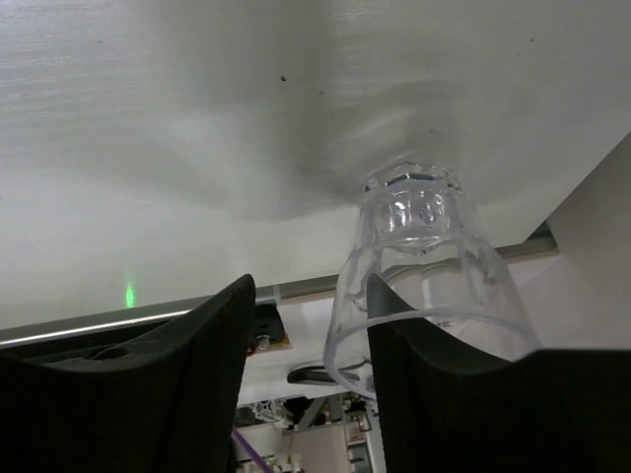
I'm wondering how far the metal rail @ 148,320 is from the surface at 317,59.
approximately 20.2 cm

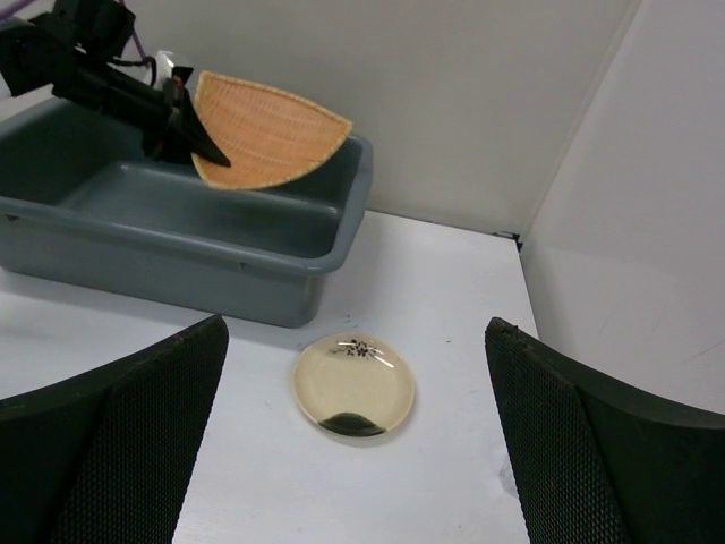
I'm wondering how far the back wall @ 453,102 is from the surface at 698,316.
approximately 48.9 cm

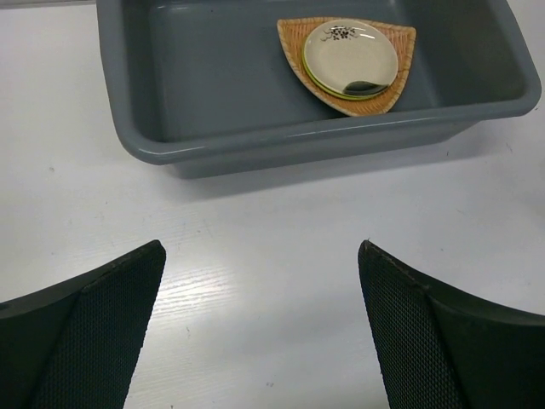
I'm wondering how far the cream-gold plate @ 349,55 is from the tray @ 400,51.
approximately 8.3 cm

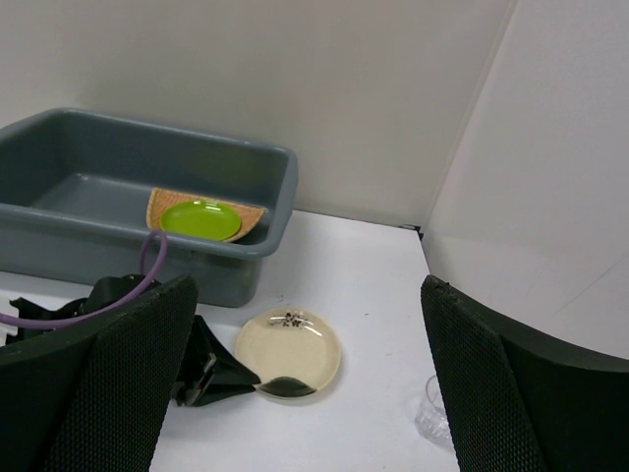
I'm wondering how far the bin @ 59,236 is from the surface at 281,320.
approximately 33.5 cm

